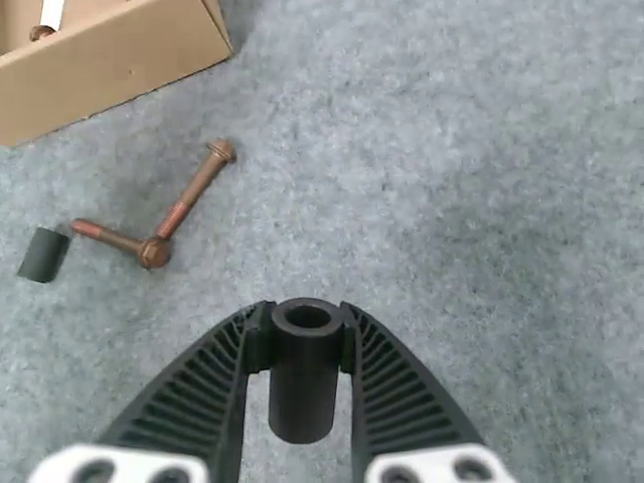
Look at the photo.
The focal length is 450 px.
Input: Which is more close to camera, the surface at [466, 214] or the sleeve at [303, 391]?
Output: sleeve at [303, 391]
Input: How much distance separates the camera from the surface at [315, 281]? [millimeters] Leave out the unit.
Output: 271
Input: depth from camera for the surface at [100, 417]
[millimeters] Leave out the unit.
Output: 271
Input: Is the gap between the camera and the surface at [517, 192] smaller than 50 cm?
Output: yes
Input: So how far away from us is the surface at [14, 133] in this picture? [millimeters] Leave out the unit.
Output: 322
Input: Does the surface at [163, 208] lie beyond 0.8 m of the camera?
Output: no
